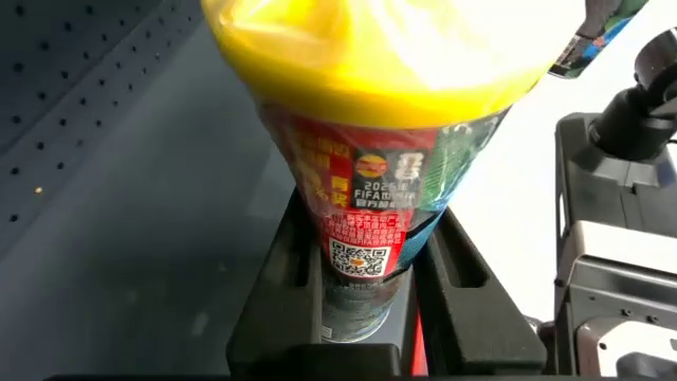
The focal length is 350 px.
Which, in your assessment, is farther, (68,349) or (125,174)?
(125,174)

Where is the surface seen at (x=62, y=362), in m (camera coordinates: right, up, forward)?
(-0.170, -0.102, 0.220)

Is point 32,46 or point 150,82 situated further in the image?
point 150,82

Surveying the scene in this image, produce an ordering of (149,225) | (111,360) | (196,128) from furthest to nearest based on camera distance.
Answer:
(196,128), (149,225), (111,360)

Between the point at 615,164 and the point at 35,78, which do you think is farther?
the point at 615,164

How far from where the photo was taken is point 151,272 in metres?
0.253

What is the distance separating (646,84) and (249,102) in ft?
1.451

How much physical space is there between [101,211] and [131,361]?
0.123 meters

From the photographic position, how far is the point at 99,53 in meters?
0.304

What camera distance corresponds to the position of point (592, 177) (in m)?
0.484

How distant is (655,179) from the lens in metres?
0.467

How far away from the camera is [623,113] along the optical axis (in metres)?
0.455

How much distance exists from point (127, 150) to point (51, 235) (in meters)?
0.092

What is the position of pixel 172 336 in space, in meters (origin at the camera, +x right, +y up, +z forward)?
(-0.107, -0.090, 0.231)

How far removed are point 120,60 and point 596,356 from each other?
562 millimetres

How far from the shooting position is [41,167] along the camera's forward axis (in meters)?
0.271

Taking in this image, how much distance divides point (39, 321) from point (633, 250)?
1.900 feet

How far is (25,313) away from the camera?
0.235 m

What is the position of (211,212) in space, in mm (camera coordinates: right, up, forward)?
(-101, -11, 283)

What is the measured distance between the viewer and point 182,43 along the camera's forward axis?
1.343 feet

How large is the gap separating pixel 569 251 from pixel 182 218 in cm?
44.7

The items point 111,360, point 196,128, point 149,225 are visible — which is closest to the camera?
point 111,360

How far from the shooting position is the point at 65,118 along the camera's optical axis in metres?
0.283
